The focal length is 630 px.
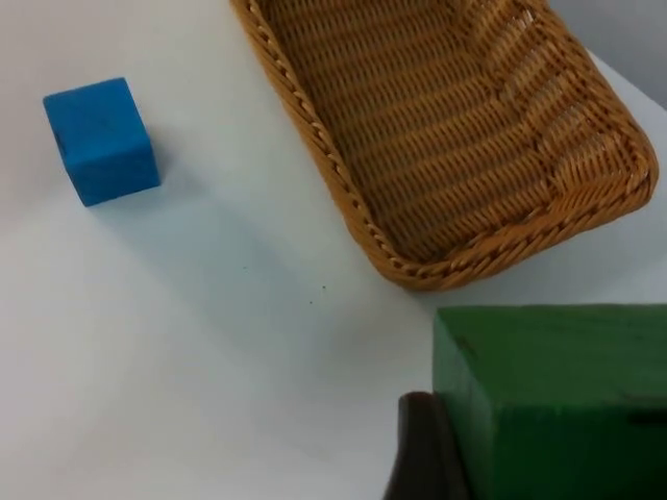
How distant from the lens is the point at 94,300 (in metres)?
0.38

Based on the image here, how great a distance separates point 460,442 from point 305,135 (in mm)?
296

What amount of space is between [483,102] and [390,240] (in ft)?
0.43

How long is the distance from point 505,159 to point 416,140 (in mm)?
63

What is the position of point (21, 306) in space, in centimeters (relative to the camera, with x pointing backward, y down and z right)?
(-37.3, 2.2, -18.1)

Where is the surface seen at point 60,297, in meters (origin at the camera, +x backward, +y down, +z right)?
(-0.378, 0.017, -0.160)

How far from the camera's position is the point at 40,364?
14.29 inches

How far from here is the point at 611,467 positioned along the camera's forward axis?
7.9 centimetres

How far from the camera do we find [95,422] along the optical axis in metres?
0.35

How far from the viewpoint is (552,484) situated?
8.0cm

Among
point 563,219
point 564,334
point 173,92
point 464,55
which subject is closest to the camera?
point 564,334

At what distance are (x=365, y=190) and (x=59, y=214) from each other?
0.632 ft

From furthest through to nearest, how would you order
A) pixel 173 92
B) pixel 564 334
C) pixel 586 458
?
pixel 173 92
pixel 564 334
pixel 586 458

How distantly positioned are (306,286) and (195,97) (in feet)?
0.52

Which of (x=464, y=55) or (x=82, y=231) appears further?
(x=464, y=55)

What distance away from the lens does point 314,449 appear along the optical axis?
364 mm

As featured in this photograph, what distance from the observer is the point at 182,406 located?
14.34 inches

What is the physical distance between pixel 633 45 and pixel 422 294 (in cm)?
27.9

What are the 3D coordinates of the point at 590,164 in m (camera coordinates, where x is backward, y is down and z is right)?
(-0.416, -0.068, 0.167)

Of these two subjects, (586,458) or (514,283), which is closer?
(586,458)

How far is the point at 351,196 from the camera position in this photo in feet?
1.17

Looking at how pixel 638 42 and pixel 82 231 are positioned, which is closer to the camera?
pixel 82 231

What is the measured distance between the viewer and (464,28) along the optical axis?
47.5 centimetres
